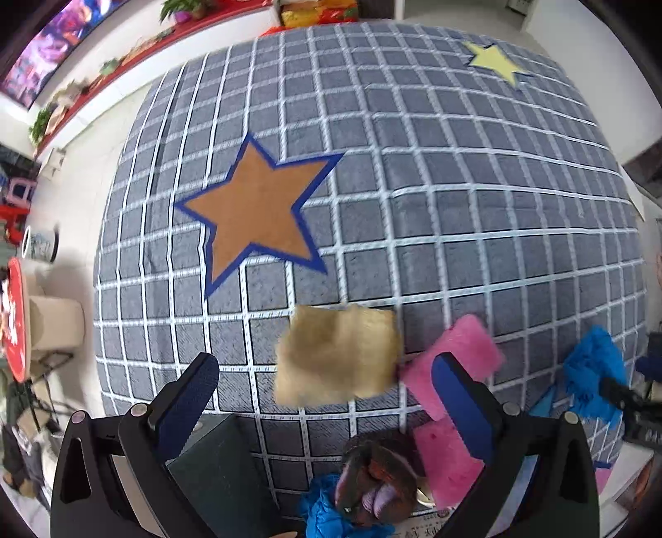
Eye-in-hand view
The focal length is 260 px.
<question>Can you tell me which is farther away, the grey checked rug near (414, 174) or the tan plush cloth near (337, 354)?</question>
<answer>The grey checked rug</answer>
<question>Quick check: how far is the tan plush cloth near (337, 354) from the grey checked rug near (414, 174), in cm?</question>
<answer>About 15 cm</answer>
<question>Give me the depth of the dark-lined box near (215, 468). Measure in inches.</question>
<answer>About 5 in</answer>
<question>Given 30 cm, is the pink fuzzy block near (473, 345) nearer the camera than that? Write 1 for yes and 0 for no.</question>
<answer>1</answer>
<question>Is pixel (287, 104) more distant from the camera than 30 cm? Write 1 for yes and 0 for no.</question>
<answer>0</answer>
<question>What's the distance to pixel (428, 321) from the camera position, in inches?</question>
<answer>About 7 in</answer>
